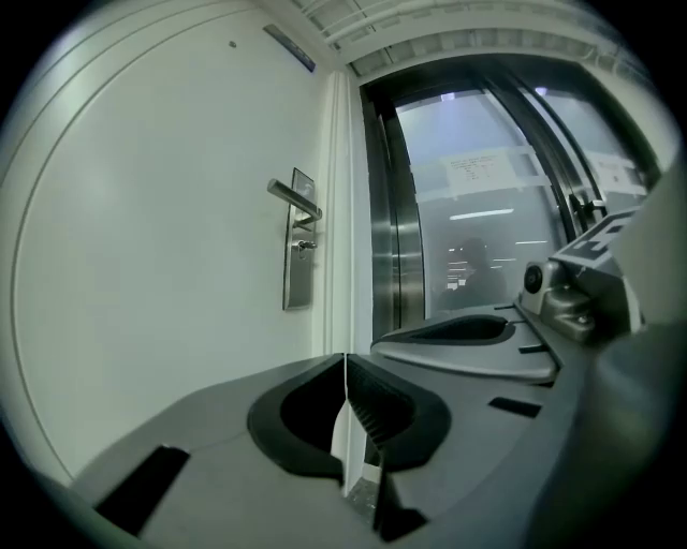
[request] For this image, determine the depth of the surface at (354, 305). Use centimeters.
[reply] 43.8 centimeters
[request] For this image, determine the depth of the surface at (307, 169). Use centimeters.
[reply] 38.7 centimeters
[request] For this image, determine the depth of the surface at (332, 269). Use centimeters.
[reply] 39.6 centimeters
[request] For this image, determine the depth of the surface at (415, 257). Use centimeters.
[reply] 67.2 centimeters
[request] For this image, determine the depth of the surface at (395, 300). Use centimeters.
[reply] 66.1 centimeters
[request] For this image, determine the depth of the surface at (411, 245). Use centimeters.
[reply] 68.7 centimeters
